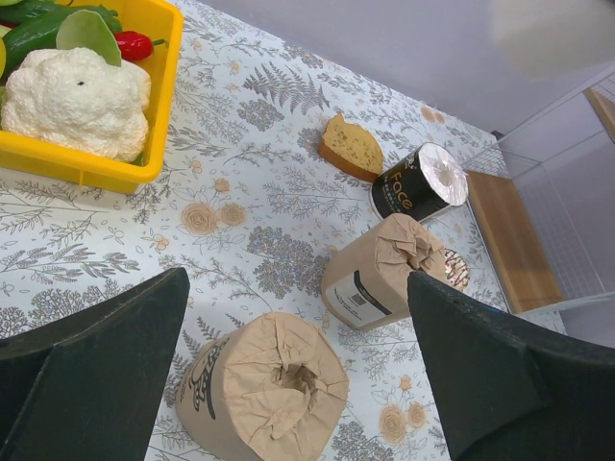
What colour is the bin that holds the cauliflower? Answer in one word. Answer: Yellow
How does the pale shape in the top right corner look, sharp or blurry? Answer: Very blurry
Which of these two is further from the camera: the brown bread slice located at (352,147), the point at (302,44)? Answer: The point at (302,44) is the farther one.
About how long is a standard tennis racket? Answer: About 69 cm (27 inches)
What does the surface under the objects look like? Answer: It is a pale surface with a printed pattern of flowers and leaves.
